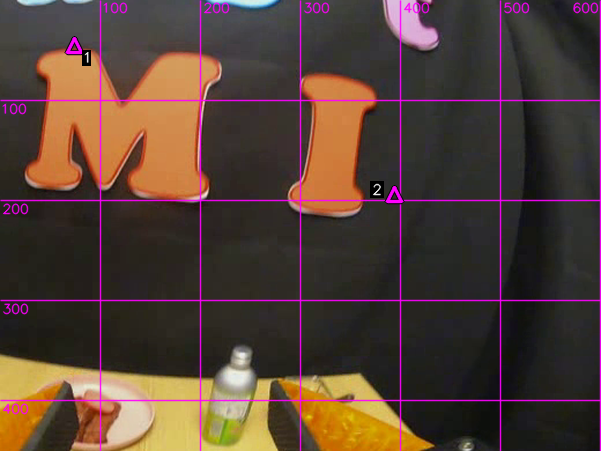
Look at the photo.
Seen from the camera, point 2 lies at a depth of 74.9 centimetres.
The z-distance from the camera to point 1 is 55.3 centimetres.
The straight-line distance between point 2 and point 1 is 70.8 centimetres.
